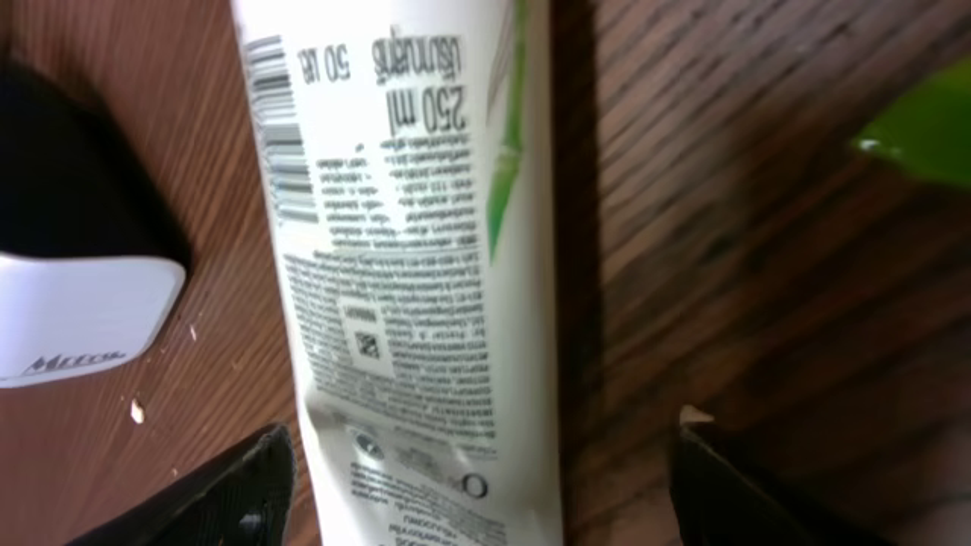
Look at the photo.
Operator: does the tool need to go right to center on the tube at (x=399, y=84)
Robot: Nope
